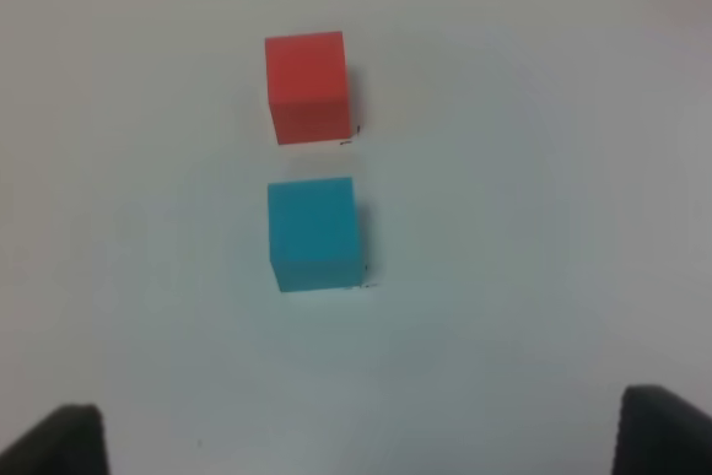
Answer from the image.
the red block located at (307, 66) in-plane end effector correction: 12 millimeters to the left / 15 millimeters up
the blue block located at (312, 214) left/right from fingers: 10 millimeters to the left
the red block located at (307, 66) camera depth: 372 millimeters
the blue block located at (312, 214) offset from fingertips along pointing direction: 220 millimeters
